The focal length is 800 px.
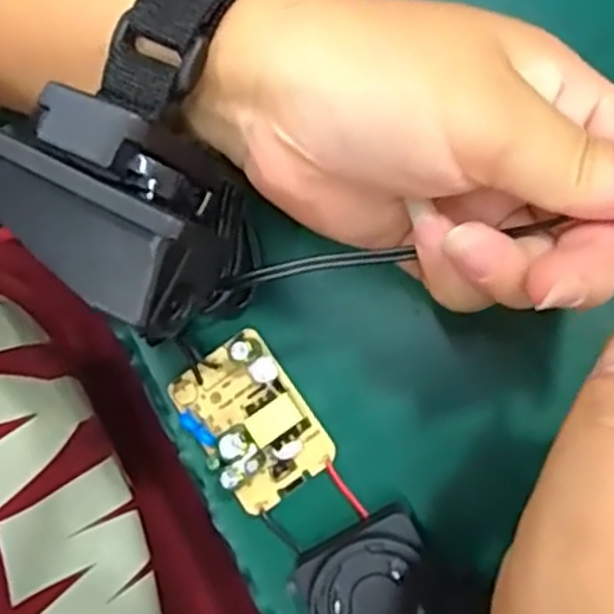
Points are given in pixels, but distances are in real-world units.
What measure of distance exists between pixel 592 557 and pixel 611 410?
2.9 centimetres

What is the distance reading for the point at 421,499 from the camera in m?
0.26

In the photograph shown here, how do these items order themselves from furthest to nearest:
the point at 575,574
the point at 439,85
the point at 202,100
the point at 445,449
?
the point at 445,449 → the point at 202,100 → the point at 439,85 → the point at 575,574

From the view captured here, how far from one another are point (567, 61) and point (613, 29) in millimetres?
95

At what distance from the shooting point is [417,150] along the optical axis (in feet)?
0.56

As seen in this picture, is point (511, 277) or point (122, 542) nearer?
point (511, 277)

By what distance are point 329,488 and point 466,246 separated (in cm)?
11.8

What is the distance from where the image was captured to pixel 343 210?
204 mm

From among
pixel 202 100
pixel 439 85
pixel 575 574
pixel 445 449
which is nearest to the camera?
pixel 575 574

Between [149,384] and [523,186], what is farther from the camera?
[149,384]

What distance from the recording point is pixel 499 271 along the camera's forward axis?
180 millimetres

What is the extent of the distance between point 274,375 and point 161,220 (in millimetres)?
100

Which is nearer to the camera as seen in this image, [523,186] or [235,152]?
[523,186]

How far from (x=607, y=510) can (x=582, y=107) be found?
0.09 metres

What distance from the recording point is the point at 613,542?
0.14m

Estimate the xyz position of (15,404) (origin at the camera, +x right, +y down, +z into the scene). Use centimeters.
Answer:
(-8.4, 2.8, 25.3)

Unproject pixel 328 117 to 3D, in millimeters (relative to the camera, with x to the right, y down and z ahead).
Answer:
(5, -43, 176)

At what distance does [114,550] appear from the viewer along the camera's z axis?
27.3cm

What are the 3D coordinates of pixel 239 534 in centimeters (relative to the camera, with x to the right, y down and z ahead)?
(-2.0, 7.2, 27.1)

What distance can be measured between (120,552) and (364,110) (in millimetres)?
173

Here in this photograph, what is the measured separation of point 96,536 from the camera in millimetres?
271

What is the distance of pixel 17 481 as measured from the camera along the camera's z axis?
0.814 ft

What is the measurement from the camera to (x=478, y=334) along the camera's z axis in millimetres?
267
